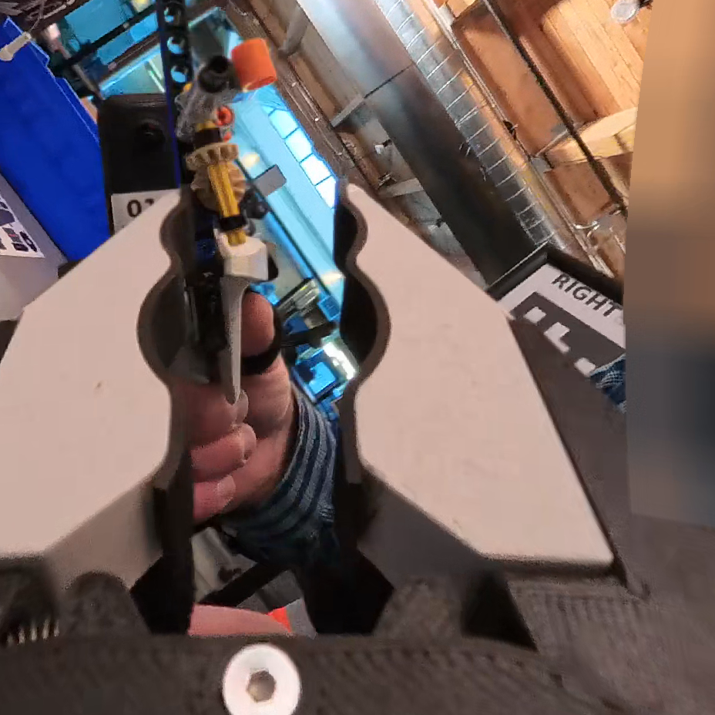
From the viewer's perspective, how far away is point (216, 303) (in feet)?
0.72

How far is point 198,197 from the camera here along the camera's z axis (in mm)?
142

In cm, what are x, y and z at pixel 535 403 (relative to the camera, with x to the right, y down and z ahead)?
(2.2, 0.5, 8.6)

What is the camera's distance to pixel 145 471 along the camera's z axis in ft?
0.23

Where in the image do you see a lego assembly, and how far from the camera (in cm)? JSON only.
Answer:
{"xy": [218, 159], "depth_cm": 13.5}

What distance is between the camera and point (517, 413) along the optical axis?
0.08 meters

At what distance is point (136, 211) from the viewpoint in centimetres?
29.2

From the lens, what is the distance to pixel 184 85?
152 millimetres

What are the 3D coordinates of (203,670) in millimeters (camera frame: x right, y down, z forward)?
(-13, 25, 54)

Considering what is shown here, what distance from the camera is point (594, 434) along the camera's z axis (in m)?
0.08

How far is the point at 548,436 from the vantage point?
82mm
